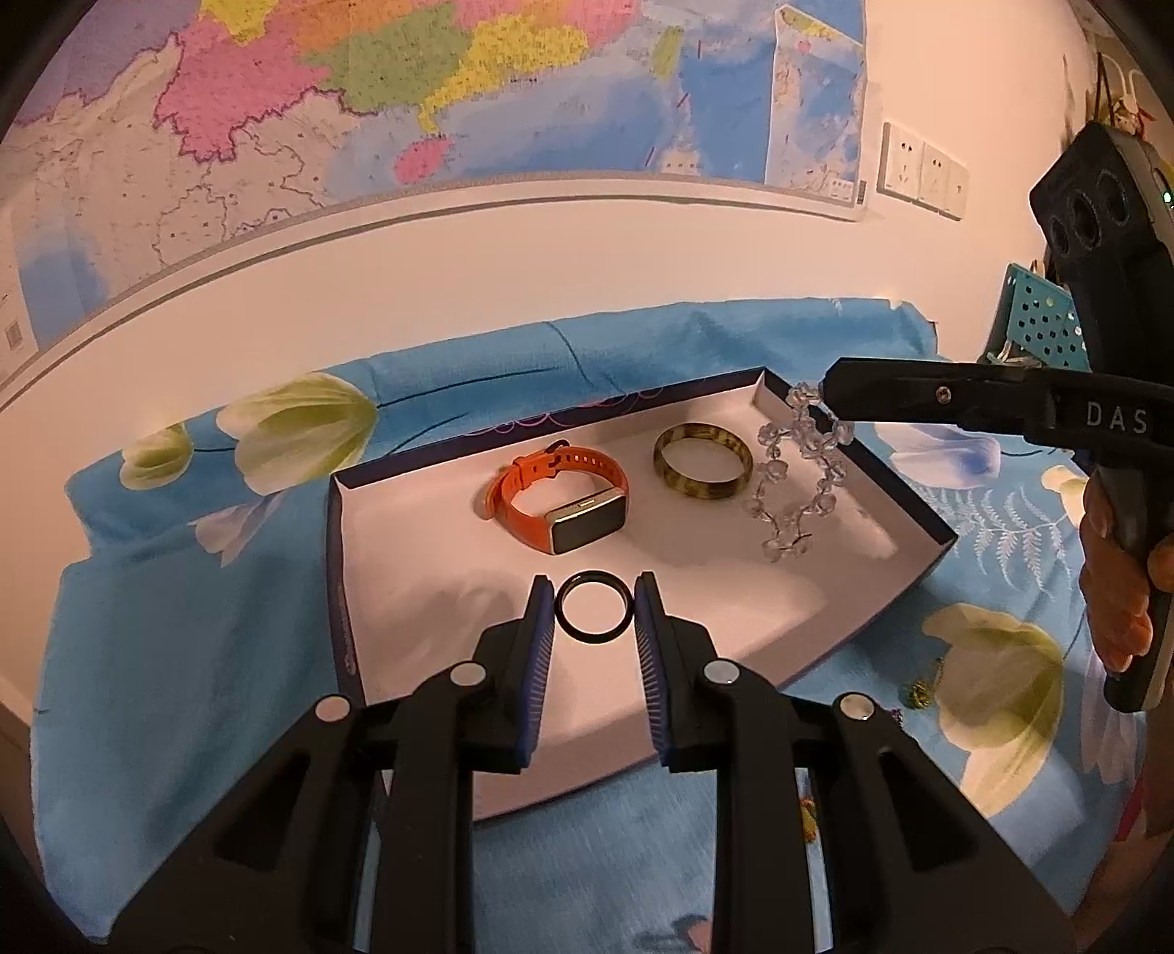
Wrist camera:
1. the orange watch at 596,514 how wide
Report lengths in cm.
7.0cm
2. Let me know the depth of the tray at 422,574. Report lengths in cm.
20.6cm
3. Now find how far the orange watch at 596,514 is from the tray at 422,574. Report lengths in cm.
9.0cm
